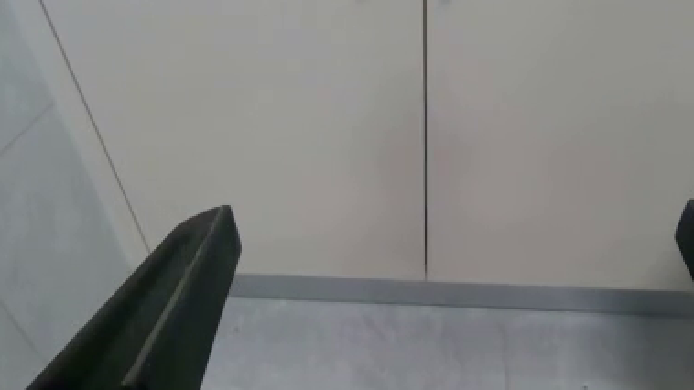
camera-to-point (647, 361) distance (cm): 84.3
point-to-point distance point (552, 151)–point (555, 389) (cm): 37.2
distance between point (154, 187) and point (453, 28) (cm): 45.8
